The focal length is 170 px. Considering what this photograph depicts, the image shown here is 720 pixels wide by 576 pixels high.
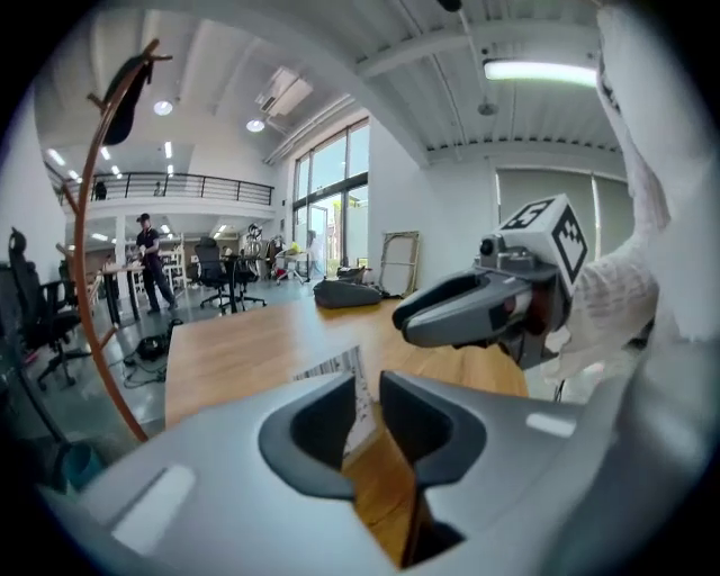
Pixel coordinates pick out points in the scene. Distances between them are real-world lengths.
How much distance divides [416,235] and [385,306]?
2.331 m

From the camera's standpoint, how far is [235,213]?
449.8cm

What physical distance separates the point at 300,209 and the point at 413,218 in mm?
3921

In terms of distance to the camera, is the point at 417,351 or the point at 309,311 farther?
the point at 309,311

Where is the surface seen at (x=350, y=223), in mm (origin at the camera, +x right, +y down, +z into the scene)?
(-320, -1630, 4097)

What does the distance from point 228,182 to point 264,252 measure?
268.8 centimetres

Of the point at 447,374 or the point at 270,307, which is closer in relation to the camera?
the point at 447,374

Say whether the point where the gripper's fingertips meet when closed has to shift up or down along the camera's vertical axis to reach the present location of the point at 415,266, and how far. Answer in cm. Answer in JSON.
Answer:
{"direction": "up", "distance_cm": 43.1}

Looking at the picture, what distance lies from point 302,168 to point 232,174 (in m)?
2.355

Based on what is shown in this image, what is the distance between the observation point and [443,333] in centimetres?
11.1

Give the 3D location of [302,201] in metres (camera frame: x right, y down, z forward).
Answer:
(-1.961, -2.773, 4.940)

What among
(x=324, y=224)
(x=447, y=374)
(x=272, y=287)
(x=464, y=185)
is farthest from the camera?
(x=324, y=224)

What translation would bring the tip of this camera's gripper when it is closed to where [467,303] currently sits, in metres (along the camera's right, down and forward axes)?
(0.065, -0.043, -0.002)

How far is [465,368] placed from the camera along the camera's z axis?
0.336m

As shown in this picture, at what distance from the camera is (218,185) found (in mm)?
3902

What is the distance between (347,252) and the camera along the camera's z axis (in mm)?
4266

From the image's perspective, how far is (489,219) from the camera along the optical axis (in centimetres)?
214.0

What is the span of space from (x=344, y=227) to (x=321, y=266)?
54.19 inches

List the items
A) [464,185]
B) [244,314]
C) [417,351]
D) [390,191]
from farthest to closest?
[390,191] > [464,185] > [244,314] > [417,351]

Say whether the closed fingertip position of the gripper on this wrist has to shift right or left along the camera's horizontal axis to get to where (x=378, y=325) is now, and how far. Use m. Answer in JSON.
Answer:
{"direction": "right", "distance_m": 0.048}

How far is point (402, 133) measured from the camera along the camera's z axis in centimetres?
171.3

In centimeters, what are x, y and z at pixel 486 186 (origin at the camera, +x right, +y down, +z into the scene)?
(191.7, -158.9, 206.3)

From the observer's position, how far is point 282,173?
16.107 ft

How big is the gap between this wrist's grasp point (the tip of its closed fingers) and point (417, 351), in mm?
364

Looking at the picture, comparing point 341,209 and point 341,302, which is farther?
point 341,209

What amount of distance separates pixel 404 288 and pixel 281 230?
458.3 cm

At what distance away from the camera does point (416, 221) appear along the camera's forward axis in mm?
2801
